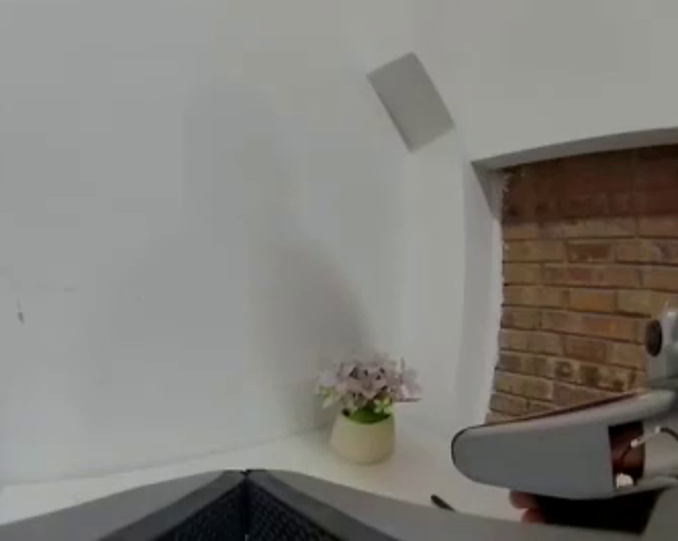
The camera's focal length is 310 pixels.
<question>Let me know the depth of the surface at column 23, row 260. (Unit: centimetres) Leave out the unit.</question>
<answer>28.0</answer>
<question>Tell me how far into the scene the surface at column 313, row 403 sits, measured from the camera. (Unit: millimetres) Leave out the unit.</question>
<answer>629</answer>
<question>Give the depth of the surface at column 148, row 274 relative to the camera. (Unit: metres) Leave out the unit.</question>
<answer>0.411</answer>
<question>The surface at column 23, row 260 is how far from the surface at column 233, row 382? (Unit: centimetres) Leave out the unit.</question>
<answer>40.1</answer>
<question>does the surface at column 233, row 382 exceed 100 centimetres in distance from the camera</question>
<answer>no</answer>
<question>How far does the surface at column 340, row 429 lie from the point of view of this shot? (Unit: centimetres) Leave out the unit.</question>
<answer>54.5</answer>
